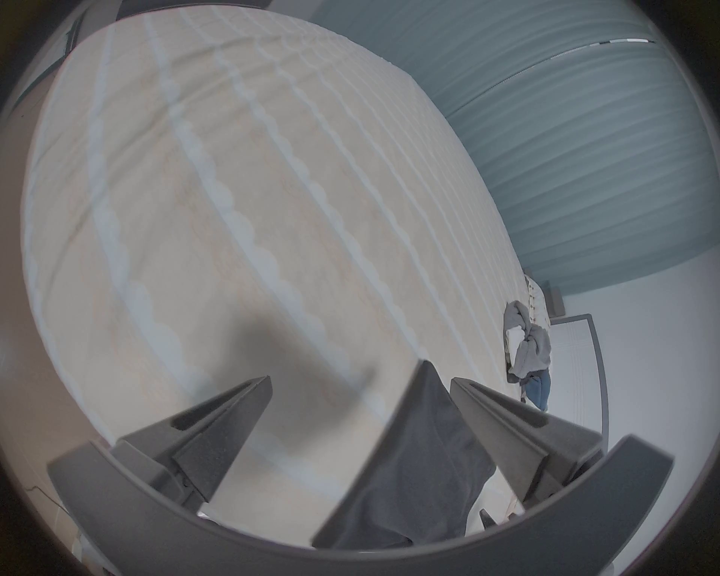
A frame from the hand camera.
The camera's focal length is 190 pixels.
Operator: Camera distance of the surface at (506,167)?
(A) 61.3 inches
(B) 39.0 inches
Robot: (B) 39.0 inches
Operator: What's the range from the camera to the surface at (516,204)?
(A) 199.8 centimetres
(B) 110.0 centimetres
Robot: (B) 110.0 centimetres
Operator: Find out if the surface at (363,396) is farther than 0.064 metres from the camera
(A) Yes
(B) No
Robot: (A) Yes
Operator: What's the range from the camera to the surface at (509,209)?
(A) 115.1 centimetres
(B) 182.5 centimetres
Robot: (A) 115.1 centimetres
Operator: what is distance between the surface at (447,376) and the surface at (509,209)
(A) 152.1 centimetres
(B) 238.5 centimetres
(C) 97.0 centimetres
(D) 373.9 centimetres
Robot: (A) 152.1 centimetres
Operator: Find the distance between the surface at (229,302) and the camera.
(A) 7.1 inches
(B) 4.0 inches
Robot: (B) 4.0 inches
